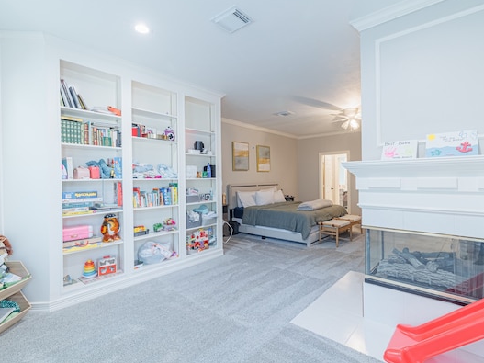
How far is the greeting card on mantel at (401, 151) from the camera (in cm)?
197.9
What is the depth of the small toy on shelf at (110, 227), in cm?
293.4
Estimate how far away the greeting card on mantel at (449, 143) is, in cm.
179.1
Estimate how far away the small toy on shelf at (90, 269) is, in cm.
282.0
